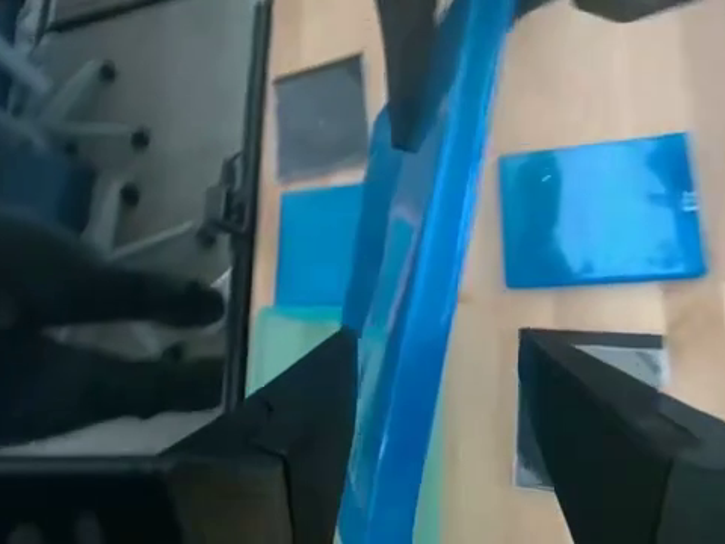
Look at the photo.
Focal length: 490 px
more distant: point [322, 238] or point [246, 437]	Point [322, 238].
point [527, 283] camera depth	46 cm.
estimated depth of point [449, 177]	13 cm.
